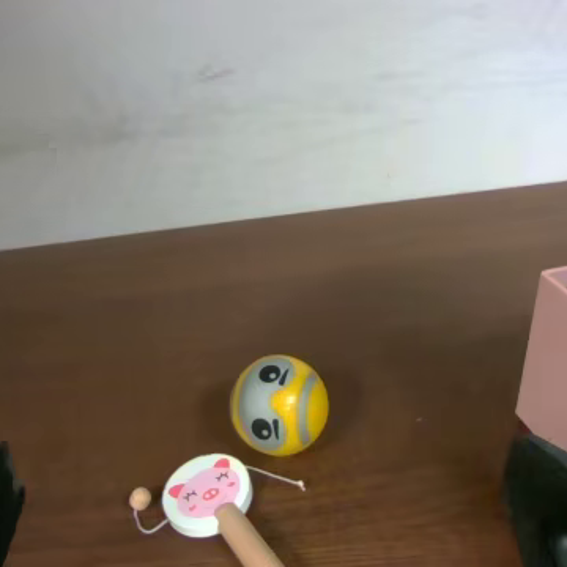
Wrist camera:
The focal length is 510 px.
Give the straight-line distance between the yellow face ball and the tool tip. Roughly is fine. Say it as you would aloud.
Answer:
Nineteen centimetres.
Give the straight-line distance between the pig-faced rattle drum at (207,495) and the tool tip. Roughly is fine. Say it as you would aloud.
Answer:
Twenty centimetres.
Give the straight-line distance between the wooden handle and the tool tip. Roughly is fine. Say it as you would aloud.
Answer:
Eighteen centimetres.
